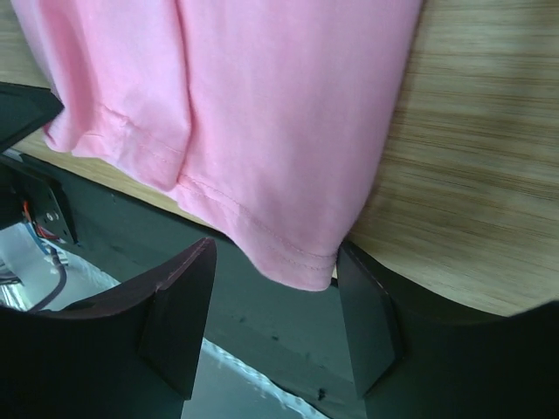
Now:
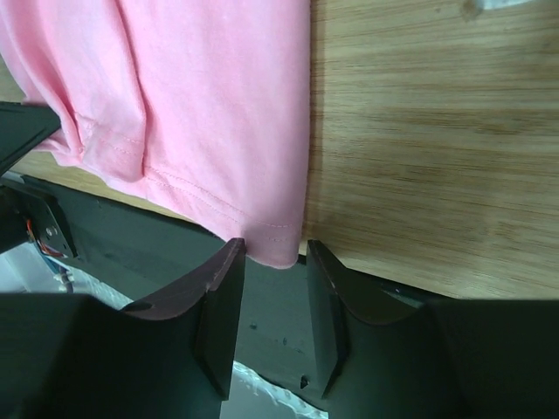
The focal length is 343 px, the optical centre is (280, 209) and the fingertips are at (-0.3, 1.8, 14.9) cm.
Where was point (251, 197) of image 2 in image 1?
[293, 224]
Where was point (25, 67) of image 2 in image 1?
[45, 47]
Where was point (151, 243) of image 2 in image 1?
[169, 244]
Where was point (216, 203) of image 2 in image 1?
[252, 223]
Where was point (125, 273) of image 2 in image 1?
[132, 267]
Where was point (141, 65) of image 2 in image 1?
[194, 75]
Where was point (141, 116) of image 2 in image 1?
[185, 126]
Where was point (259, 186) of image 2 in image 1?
[307, 216]
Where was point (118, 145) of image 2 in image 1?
[158, 153]
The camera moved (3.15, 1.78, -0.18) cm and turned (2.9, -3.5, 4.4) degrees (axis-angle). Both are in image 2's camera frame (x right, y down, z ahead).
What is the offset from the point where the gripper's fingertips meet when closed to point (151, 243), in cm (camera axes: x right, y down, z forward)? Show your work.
Same point in image 1: (169, 244)
Lens distortion: small
With the camera's turn undone = (169, 244) rotated by (-2.9, 3.5, -4.4) degrees = (195, 268)
Shift in x = 195 − 151 = 44 px
Pixels from centre = 195 − 280 = -85 px
Depth = (focal length × move right − pixels from centre × move ahead) ÷ shift = (343 × 3.15 − (-85) × (-0.18)) ÷ 44 = (1080.45 − 15.3) ÷ 44 = 1065.15 ÷ 44 = 24.2 cm
Right of the camera = (x − centre x) × depth ÷ focal length = (151 − 280) × 24.2 ÷ 343 = -9.1 cm
Down from the camera = (y − centre y) × depth ÷ focal length = (243 − 209) × 24.2 ÷ 343 = 2.4 cm
Offset = (right, down, depth) − fingertips = (-9.1, 2.4, 24.2) − (-0.3, 1.8, 14.9) = (-8.8, 0.6, 9.3) cm
Would the fingertips close on that exact spot? no
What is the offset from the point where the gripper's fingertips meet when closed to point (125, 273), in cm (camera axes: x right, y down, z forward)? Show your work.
Same point in image 1: (132, 267)
Lens distortion: small
With the camera's turn undone = (132, 267) rotated by (-2.9, 3.5, -4.4) degrees = (160, 294)
Shift in x = 160 − 125 = 35 px
Pixels from centre = 160 − 280 = -120 px
Depth = (focal length × move right − pixels from centre × move ahead) ÷ shift = (343 × 3.15 − (-120) × (-0.18)) ÷ 35 = (1080.45 − 21.6) ÷ 35 = 1058.85 ÷ 35 = 30.3 cm
Right of the camera ≈ -13.8 cm
Down from the camera ≈ 5.8 cm
Offset = (right, down, depth) − fingertips = (-13.8, 5.8, 30.3) − (-0.3, 1.8, 14.9) = (-13.5, 4.0, 15.4) cm
Would the fingertips close on that exact spot? no
